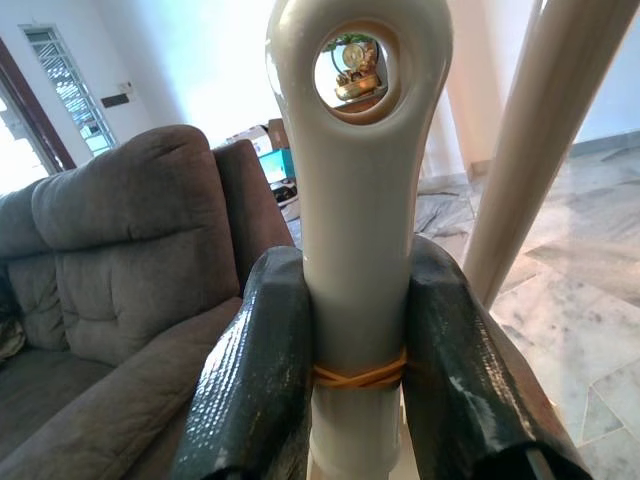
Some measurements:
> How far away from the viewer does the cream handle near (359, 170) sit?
0.063 metres
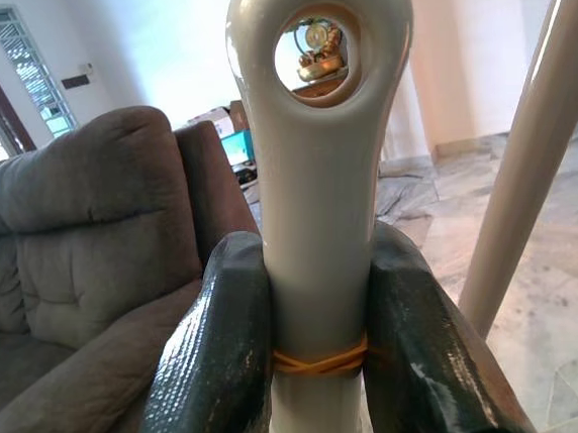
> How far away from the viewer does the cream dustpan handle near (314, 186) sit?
0.066 metres
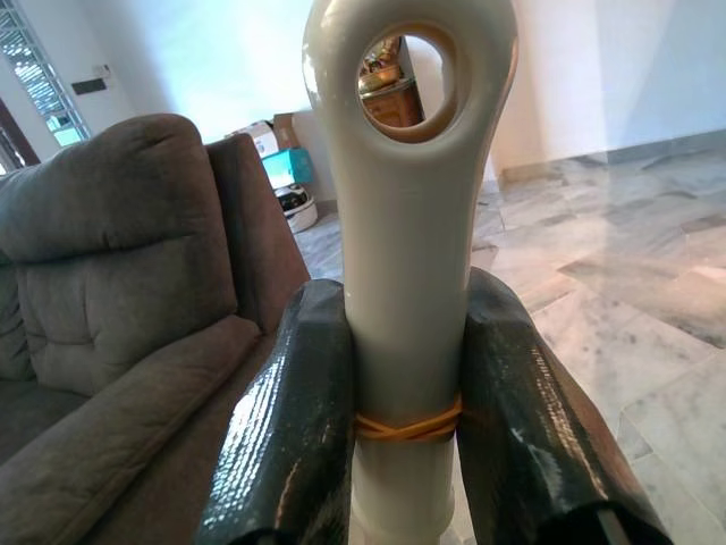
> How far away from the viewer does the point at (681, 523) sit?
0.823 metres
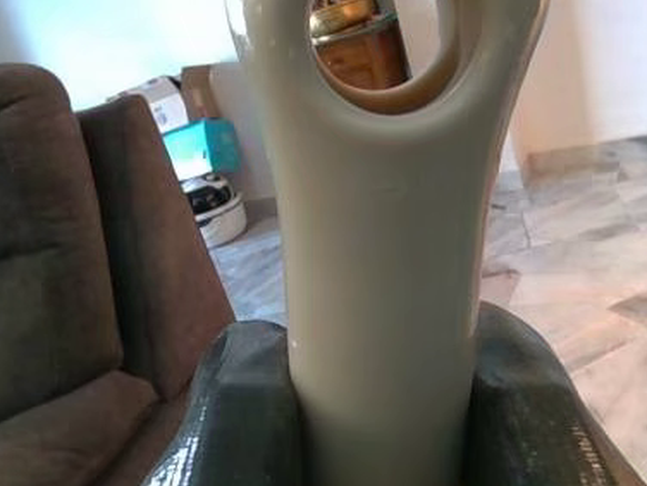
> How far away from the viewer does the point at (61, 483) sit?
0.771 metres
